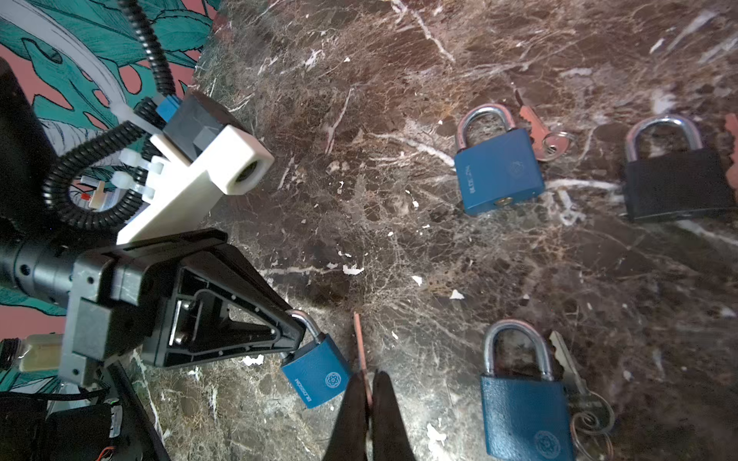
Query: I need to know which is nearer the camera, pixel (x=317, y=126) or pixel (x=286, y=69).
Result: pixel (x=317, y=126)
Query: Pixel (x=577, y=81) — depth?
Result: about 16.1 cm
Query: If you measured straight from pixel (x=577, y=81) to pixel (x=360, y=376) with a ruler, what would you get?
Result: about 20.4 cm
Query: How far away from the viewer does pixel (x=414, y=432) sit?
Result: about 16.2 cm
